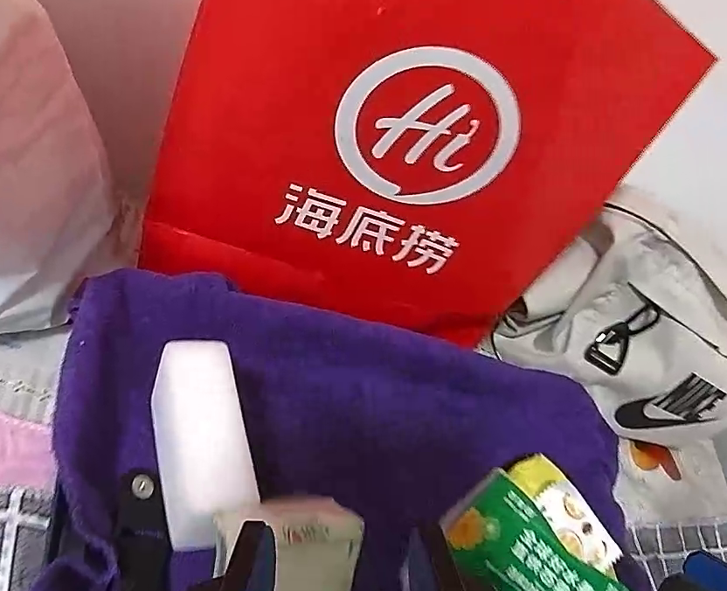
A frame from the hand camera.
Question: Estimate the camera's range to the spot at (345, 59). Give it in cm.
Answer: 21.3 cm

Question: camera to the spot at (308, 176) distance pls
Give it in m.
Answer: 0.254 m

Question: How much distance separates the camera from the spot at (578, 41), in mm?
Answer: 209 mm

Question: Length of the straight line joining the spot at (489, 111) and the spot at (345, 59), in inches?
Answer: 2.7 in

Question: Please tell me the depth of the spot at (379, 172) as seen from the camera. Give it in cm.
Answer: 25.4 cm

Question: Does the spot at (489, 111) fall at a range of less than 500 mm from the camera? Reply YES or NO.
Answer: YES

